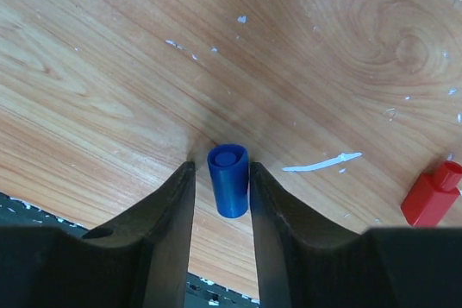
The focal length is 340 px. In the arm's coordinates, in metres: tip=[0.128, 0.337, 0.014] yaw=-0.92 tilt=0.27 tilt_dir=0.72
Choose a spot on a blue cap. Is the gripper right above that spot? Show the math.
Blue cap: at (228, 159)
Going straight down, the gripper lands at: (210, 168)
Offset right in the image ≈ 0.008 m
Offset up in the image ≈ 0.013 m
Image right, in the arm's axes = (cos(yaw), sin(yaw)) = (cos(-0.92), sin(-0.92)) = (0.606, -0.796)
Image up, in the arm's axes = (-sin(yaw), cos(yaw)) = (0.796, 0.606)
Move = offset right · image right + offset up · image up = 0.008 · (0.606, -0.796) + 0.013 · (0.796, 0.606) = (0.015, 0.002) m
Target = tip + move = (0.128, 0.337) + (0.015, 0.002) = (0.143, 0.339) m
Length of the move = √(0.015² + 0.002²) = 0.015 m
Lined up (within 0.02 m)? 0.015 < 0.02, so yes
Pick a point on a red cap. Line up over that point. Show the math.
Red cap: at (435, 191)
Going straight down, the gripper lands at: (210, 168)
Offset right in the image ≈ 0.097 m
Offset up in the image ≈ -0.003 m
Image right, in the arm's axes = (cos(yaw), sin(yaw)) = (cos(-0.92), sin(-0.92)) = (0.606, -0.796)
Image up, in the arm's axes = (-sin(yaw), cos(yaw)) = (0.796, 0.606)
Move = offset right · image right + offset up · image up = 0.097 · (0.606, -0.796) + (-0.003) · (0.796, 0.606) = (0.056, -0.079) m
Target = tip + move = (0.128, 0.337) + (0.056, -0.079) = (0.184, 0.258) m
Length of the move = √(0.056² + (-0.079)²) = 0.097 m
Already lined up (within 0.02 m)? 0.097 ≥ 0.02, so no
